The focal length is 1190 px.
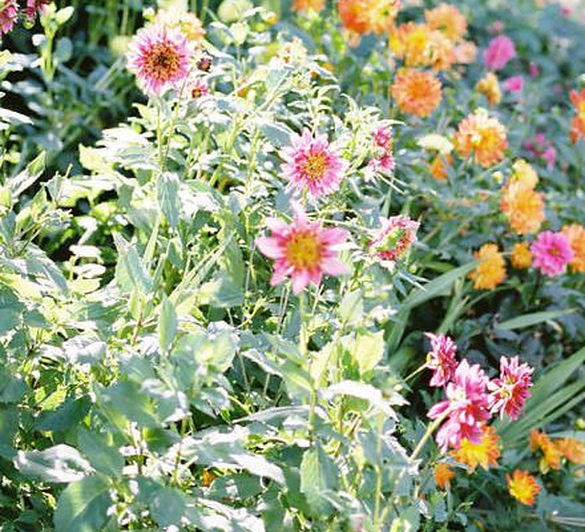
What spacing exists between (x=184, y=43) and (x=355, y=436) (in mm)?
651

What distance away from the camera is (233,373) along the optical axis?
1.99 meters

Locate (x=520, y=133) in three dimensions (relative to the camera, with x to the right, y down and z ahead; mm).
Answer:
(614, -356, 3198)

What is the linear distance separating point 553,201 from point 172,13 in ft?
3.54

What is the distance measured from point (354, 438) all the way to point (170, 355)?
0.93 ft

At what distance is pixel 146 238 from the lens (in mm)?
1972

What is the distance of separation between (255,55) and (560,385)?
927 mm

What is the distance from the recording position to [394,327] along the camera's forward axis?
7.40ft

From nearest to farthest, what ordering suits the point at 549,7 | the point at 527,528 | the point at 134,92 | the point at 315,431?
1. the point at 315,431
2. the point at 527,528
3. the point at 134,92
4. the point at 549,7

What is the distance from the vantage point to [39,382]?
6.05 ft

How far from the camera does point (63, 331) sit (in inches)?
71.6

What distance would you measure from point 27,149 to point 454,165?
1.00 m

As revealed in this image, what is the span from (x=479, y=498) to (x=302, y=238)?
108cm

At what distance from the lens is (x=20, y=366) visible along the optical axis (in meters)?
1.77

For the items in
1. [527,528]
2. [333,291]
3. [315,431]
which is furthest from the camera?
[527,528]

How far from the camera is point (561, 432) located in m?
2.47

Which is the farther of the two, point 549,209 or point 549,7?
point 549,7

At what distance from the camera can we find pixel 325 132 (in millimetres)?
2147

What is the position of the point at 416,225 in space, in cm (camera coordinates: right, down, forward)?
(19, -6, 181)

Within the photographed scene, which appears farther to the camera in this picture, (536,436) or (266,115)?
(536,436)

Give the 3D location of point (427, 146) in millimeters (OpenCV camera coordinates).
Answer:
(296, -260, 2606)

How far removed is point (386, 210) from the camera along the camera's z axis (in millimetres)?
2252

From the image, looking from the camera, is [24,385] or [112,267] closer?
[24,385]
